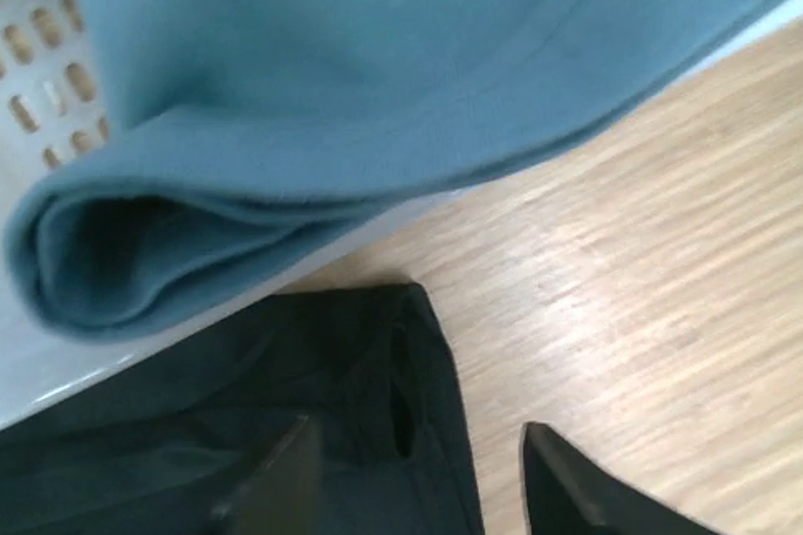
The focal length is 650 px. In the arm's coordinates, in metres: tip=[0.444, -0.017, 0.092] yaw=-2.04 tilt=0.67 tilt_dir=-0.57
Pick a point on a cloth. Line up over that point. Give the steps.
Cloth: pixel (290, 100)
Spot straight below the gripper: (402, 366)
Offset right in the image ≈ -0.021 m
Offset up in the image ≈ 0.066 m
Image right, in the arm's axes = (cos(yaw), sin(yaw)) = (cos(-2.04), sin(-2.04)) = (-0.452, -0.892)
Image up, in the arm's axes = (-sin(yaw), cos(yaw)) = (0.892, -0.452)
Move = offset right * image right + offset up * image up = -0.021 * (-0.452, -0.892) + 0.066 * (0.892, -0.452) = (0.068, -0.011) m
New position = tip + move = (0.444, -0.017) + (0.068, -0.011) = (0.512, -0.028) m
Distance to move = sqrt(0.068^2 + (-0.011)^2) = 0.069 m
Already lined up (within 0.02 m)? 0.069 >= 0.02, so no
